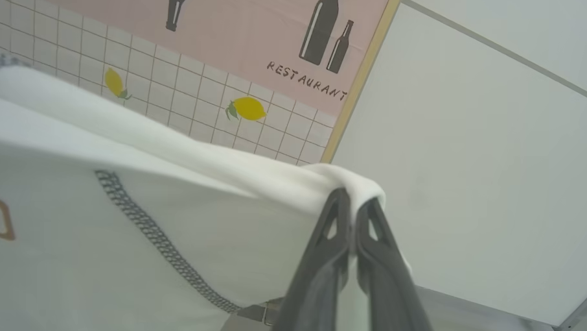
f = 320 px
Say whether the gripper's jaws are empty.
No, they are holding a piece of fabric.
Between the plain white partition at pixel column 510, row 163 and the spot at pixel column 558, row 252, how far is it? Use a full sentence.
The straight-line distance between the spot at pixel column 558, row 252 and the plain white partition at pixel column 510, row 163 is 0.410m.
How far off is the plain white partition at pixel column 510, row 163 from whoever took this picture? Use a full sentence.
The plain white partition at pixel column 510, row 163 appears at a camera distance of 0.823m.
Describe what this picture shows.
A dark two-fingered gripper holds up a piece of white fabric with a dark patterned strip, in front of a pink and grid-patterned backdrop printed with lemons and bottles beside a plain pale panel.
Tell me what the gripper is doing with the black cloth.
The cloth is white rather than black, and the gripper is pinching it between its jaws.
